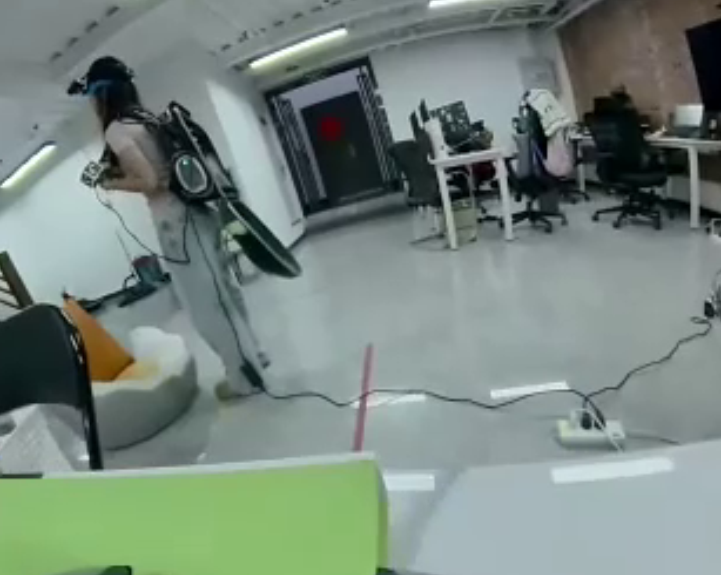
<question>Of pixel [17, 463] and pixel [165, 73], which has the smaller depth? Reply in plain English.</question>
<answer>Of pixel [165, 73] and pixel [17, 463], the one nearer the lens is pixel [17, 463].</answer>
<question>distance from camera to pixel [524, 508]? Reply in plain English.</question>
<answer>The z-distance from the camera to pixel [524, 508] is 0.36 m.</answer>
<question>What depth does the camera see pixel [99, 195] at? Reply in plain English.</question>
<answer>From where the picture was taken, pixel [99, 195] is about 4.03 m away.</answer>
